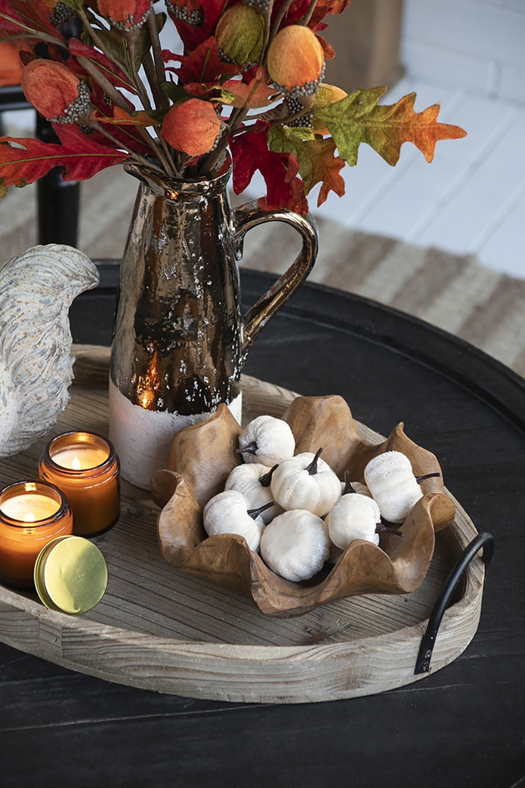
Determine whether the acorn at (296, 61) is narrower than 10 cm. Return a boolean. true
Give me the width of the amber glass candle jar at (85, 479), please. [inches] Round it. 2 in
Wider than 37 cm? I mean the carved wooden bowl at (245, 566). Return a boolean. false
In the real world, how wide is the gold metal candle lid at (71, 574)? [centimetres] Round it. 6 cm
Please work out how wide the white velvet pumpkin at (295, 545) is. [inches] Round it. 2 in
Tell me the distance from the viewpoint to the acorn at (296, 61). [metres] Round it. 0.99 m
